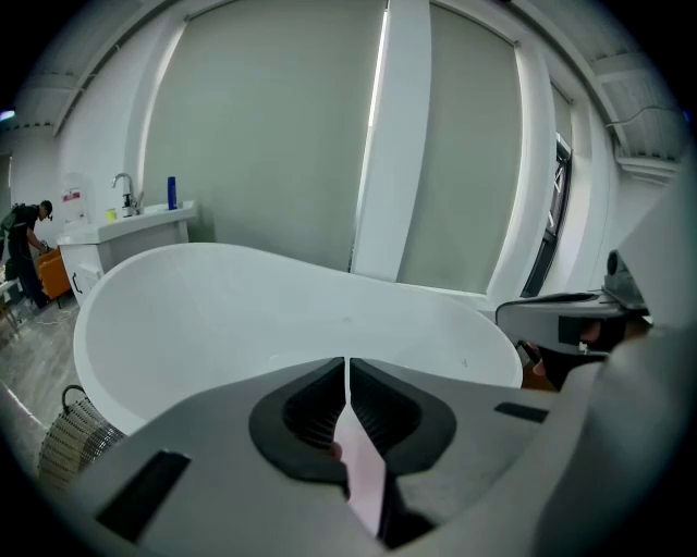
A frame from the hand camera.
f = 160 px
[request] Does the point at [337, 163] fall at a range of less than 100cm from the camera?
[reply] Yes
[request] What depth would a depth sensor at the camera report for the point at [497, 273]? (in cm) Number only.
[reply] 90.7
[request] How far into the scene is the point at [489, 212], counting from the camera? (in cm) Number only.
[reply] 77.8
[request] The point at [210, 225] — depth? (in cm) Number only.
[reply] 77.0
[request] How far does the point at [291, 215] lie from the point of view of this shot? (in cm) Number only.
[reply] 78.3
[request] 50cm: is the point at [435, 300] farther than that from the camera?
[reply] Yes
[request] Find the distance between the point at [435, 300] and the point at [497, 273]. (in cm) Number only.
[reply] 63.8
[request] How far into the scene is the point at [489, 197], counting from the camera? (in cm) Number only.
[reply] 74.2
